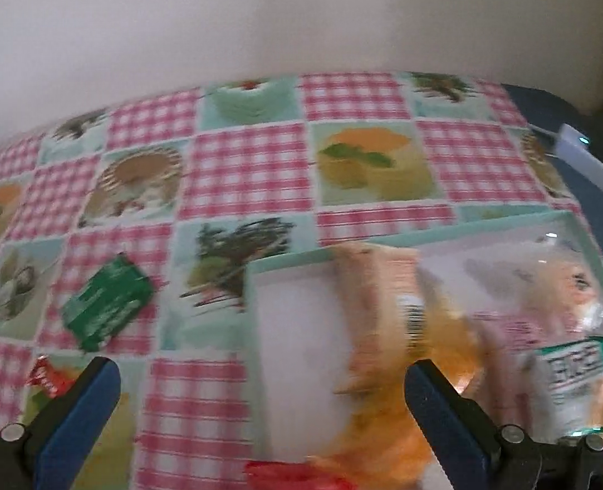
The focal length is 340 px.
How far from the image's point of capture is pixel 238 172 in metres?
0.325

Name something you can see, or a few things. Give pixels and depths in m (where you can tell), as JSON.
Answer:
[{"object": "power strip", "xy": [593, 162]}, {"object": "white tray", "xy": [298, 313], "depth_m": 0.231}, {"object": "green packet", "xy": [107, 304], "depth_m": 0.219}]

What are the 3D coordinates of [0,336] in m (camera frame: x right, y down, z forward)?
(-0.288, 0.087, 0.227)

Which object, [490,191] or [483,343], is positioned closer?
[483,343]

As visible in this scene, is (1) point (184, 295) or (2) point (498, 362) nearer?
(2) point (498, 362)

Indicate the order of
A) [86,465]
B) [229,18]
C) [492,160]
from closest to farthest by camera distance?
[86,465], [492,160], [229,18]

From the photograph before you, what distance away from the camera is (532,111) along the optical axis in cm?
38.0

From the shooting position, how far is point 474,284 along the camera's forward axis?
0.238 meters

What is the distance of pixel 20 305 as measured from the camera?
247mm

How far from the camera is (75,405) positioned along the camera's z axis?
2.65 inches

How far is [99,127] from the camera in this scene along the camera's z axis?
37.6cm

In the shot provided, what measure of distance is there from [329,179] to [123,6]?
1.166 ft

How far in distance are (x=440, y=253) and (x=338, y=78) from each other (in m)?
0.258

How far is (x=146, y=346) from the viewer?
225 millimetres

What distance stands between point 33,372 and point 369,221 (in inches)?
11.87

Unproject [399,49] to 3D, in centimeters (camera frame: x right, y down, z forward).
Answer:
(14.0, -26.3, 39.8)

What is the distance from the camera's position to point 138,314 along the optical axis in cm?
24.0

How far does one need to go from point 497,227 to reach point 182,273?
0.842 ft
